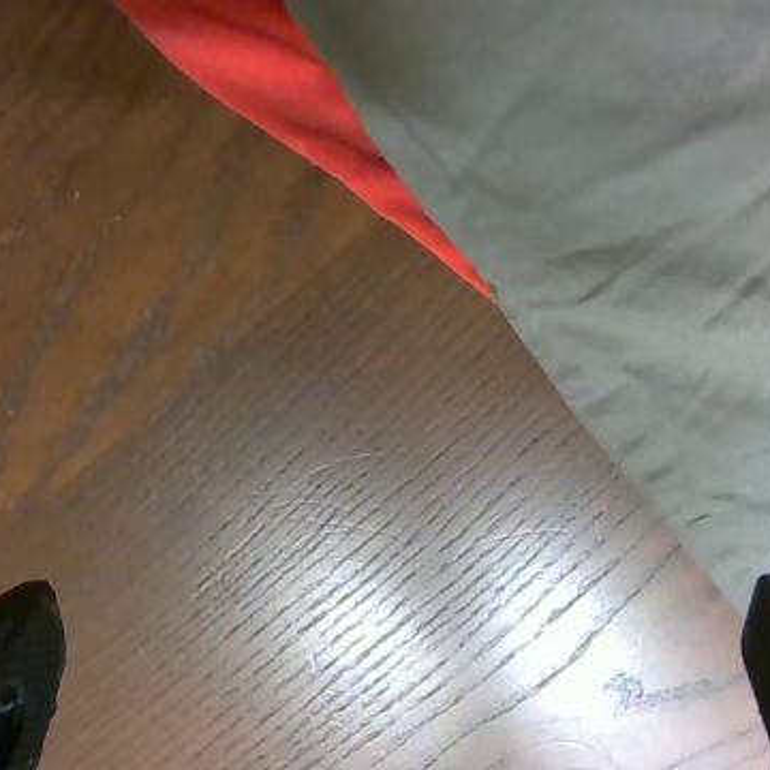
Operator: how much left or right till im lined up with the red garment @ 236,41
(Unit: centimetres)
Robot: 4.4 left
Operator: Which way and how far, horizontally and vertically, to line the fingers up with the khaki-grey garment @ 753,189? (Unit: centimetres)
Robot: 9.9 right, then 4.0 up
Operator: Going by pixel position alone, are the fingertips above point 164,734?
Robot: yes
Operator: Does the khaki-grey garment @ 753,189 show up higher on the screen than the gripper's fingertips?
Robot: yes
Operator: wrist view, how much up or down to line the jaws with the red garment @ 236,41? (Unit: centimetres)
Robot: 7.7 up
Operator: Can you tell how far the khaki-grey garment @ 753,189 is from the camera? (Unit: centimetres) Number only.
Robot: 19.3
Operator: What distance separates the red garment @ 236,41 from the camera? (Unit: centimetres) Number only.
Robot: 18.2
